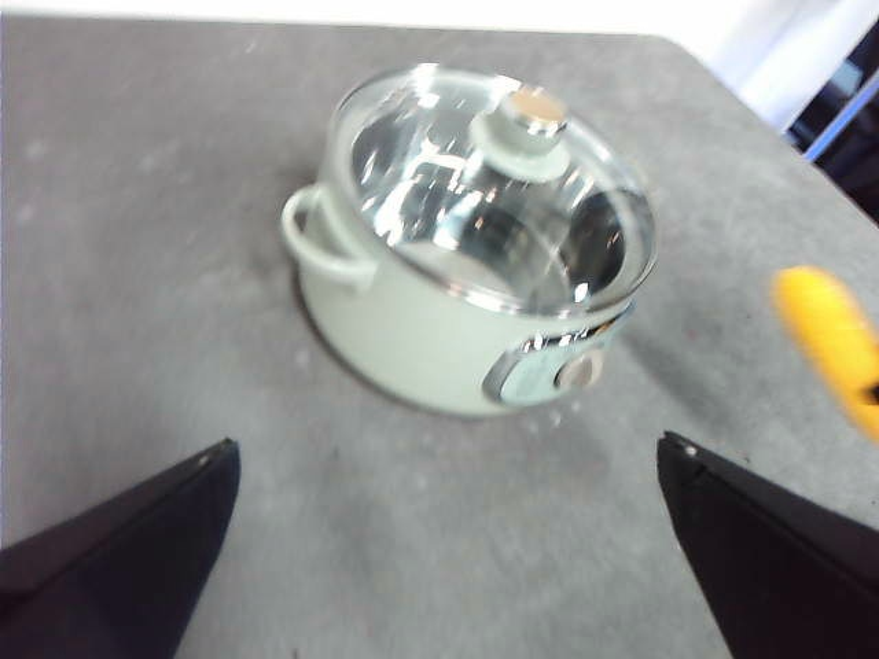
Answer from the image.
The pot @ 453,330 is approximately 21.6 cm in width.
